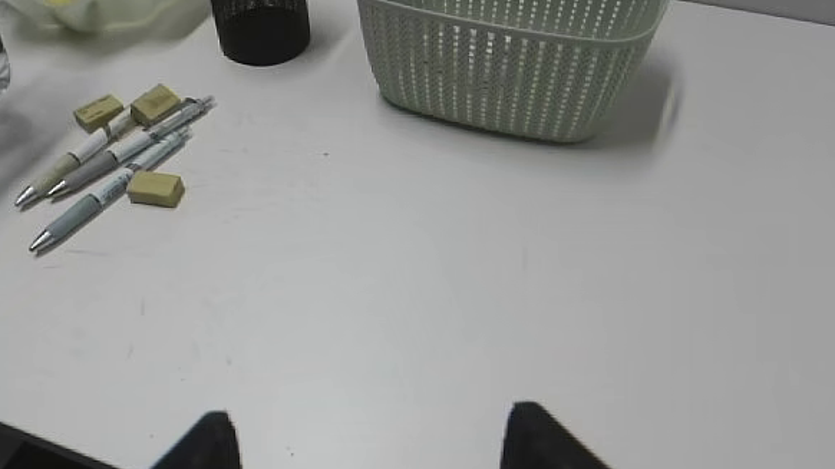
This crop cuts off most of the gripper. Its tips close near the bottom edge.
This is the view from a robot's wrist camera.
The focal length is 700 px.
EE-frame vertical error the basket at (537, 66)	Up by 2.9 centimetres
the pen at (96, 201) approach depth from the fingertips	37.9 centimetres
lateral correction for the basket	Right
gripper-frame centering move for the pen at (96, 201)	Left by 18.2 centimetres, then down by 5.8 centimetres
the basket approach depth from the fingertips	37.9 centimetres
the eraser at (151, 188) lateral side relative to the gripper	Left
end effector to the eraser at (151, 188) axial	38.1 centimetres
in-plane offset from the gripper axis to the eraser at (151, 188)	Left by 14.5 centimetres, then down by 5.0 centimetres
